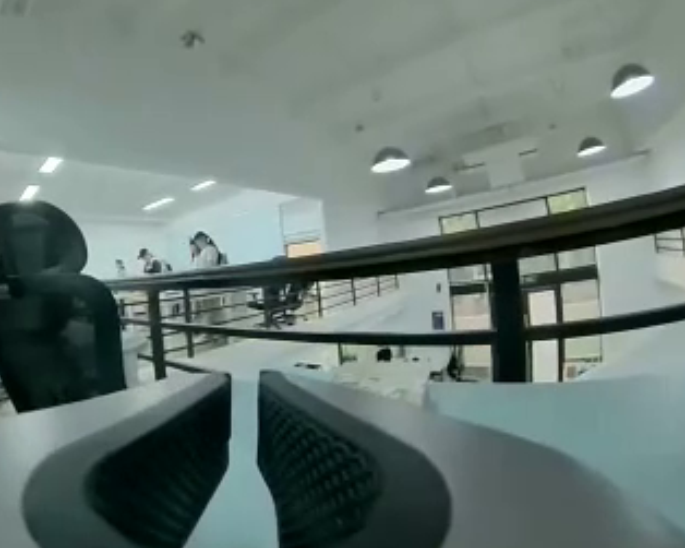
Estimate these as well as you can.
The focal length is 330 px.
- camera range to the point at [232, 162]: 3.9 metres
- viewer distance to the point at [101, 86]: 2.3 metres
- the point at [518, 79] rearward offset from the point at [73, 287]: 4.1 metres
